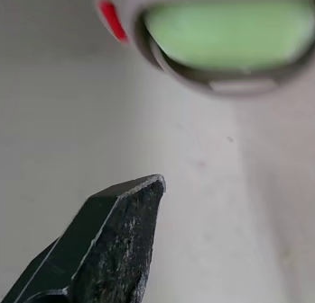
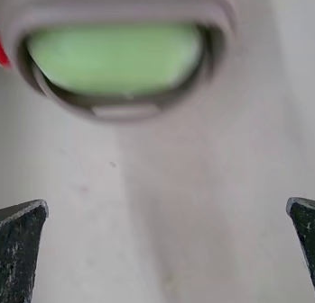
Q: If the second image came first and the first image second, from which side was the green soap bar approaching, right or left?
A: Left.
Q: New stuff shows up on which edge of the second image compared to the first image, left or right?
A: Right.
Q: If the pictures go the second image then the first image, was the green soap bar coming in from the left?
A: Yes.
